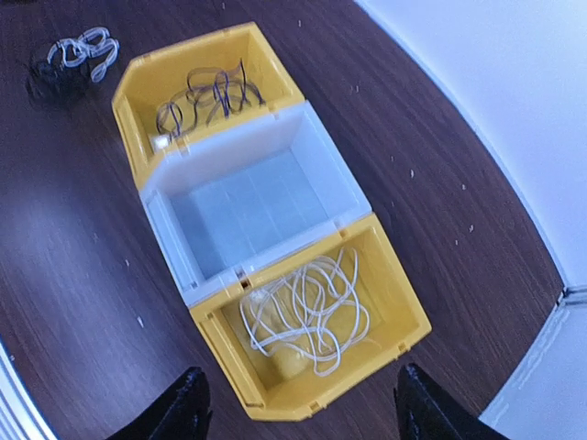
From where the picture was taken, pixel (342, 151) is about 14.3 in away.
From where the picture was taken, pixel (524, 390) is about 13.3 in away.
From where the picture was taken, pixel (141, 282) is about 11.2 in away.
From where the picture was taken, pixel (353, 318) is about 12.3 in away.
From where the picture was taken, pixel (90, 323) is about 10.2 in away.
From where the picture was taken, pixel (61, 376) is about 9.3 in away.
